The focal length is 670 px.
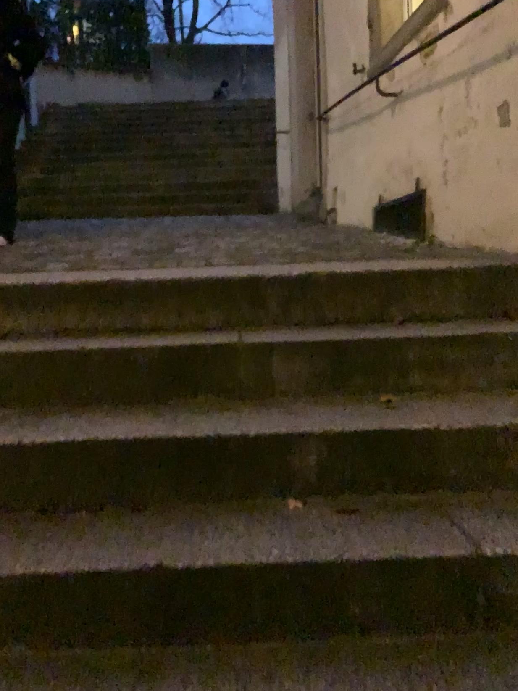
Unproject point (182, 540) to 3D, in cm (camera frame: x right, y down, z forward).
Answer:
(-15, 38, 130)

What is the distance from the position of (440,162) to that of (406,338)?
1449 mm

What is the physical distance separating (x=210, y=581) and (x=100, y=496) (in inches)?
15.7

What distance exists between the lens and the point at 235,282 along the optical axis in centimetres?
211

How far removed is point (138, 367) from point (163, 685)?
34.0 inches

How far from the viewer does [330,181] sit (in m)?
4.91

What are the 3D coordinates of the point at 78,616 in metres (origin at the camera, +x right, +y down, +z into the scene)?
(-0.33, 0.50, 1.24)

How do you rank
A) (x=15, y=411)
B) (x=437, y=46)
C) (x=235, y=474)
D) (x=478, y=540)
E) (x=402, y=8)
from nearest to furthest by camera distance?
(x=478, y=540)
(x=235, y=474)
(x=15, y=411)
(x=437, y=46)
(x=402, y=8)

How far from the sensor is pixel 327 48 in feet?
15.5

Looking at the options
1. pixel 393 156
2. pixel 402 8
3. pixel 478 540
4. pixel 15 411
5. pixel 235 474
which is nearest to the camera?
pixel 478 540

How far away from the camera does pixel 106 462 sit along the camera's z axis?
1.51 metres

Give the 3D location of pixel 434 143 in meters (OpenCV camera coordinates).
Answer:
(0.80, -0.92, 3.10)

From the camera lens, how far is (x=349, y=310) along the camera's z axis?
208 cm

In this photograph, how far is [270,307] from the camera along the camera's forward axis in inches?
81.7

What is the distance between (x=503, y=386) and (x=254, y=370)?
647mm

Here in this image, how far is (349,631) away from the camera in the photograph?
4.08 ft

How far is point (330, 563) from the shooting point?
1245 mm

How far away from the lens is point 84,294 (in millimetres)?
2094

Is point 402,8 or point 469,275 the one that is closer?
point 469,275

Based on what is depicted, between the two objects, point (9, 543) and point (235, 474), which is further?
point (235, 474)

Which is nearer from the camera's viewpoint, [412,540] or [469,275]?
[412,540]

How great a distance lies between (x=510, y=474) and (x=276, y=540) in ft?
1.92

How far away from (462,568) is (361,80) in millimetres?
3591
